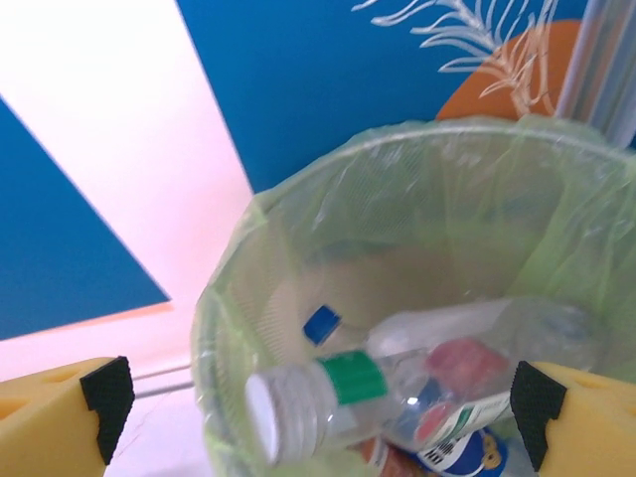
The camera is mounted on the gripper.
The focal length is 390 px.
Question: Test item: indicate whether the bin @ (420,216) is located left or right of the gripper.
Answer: Right.

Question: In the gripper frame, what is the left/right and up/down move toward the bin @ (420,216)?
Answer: 82 mm to the right, 54 mm down.

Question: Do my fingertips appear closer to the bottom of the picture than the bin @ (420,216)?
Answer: Yes.

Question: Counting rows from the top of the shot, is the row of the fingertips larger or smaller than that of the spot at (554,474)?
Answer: Smaller.

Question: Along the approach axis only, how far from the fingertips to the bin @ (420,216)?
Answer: Approx. 224 mm.

